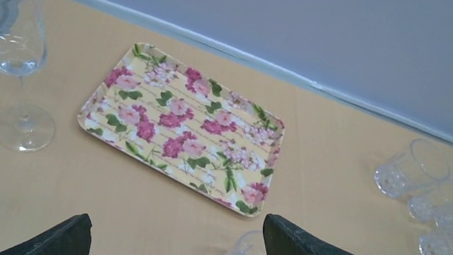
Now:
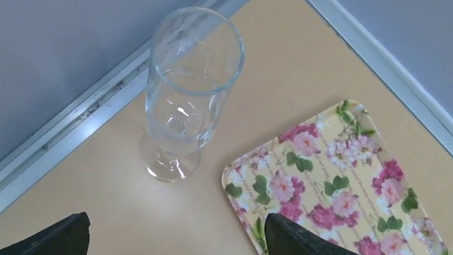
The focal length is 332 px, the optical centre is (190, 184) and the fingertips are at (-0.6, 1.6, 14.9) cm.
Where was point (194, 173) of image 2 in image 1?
[56, 135]
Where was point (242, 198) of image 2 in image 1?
[105, 134]
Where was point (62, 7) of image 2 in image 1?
out of view
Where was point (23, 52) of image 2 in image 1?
out of view
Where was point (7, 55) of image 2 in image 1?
out of view
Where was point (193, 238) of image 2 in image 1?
[86, 179]
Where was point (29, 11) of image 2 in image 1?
out of view
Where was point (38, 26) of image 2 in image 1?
out of view
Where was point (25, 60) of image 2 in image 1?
out of view
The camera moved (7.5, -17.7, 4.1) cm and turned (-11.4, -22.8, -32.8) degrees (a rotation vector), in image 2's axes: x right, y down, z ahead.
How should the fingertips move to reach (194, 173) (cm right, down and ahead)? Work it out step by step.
Match in image 1: (56, 135)
Lens distortion: small
Without the rotation = (56, 135) rotated by (11.4, 22.8, 32.8) degrees = (251, 42)
Parallax in y = 42 − 173 = -131 px
Pixels from centre = 42 − 184 = -142 px
Depth = (focal length × move down − pixels from centre × move ahead) / parallax = (332 × (-17.7) − (-142) × 4.1) / (-131) = (-5876.4 − (-582.2)) / (-131) = -5294.2 / (-131) = 40.4 cm
Right of the camera = (x − centre x) × depth / focal length = (194 − 190) × 40.4 / 332 = 0.5 cm
Down from the camera = (y − centre y) × depth / focal length = (173 − 184) × 40.4 / 332 = -1.3 cm
From the fingertips = (right, down, depth) − fingertips = (0.5, -1.3, 40.4) − (-0.6, 1.6, 14.9) = (1.1, -2.9, 25.5) cm
If I closed now, would that point be between the fingertips? no
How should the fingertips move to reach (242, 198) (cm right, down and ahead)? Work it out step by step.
Match in image 1: (105, 134)
Lens distortion: small
Without the rotation = (105, 134) rotated by (11.4, 22.8, 32.8) degrees = (294, 64)
Parallax in y = 64 − 198 = -134 px
Pixels from centre = 64 − 184 = -120 px
Depth = (focal length × move down − pixels from centre × move ahead) / parallax = (332 × (-17.7) − (-120) × 4.1) / (-134) = (-5876.4 − (-492)) / (-134) = -5384.4 / (-134) = 40.2 cm
Right of the camera = (x − centre x) × depth / focal length = (242 − 190) × 40.2 / 332 = 6.3 cm
Down from the camera = (y − centre y) × depth / focal length = (198 − 184) × 40.2 / 332 = 1.7 cm
From the fingertips = (right, down, depth) − fingertips = (6.3, 1.7, 40.2) − (-0.6, 1.6, 14.9) = (6.9, 0.1, 25.3) cm
If I closed now, would that point be between the fingertips? no
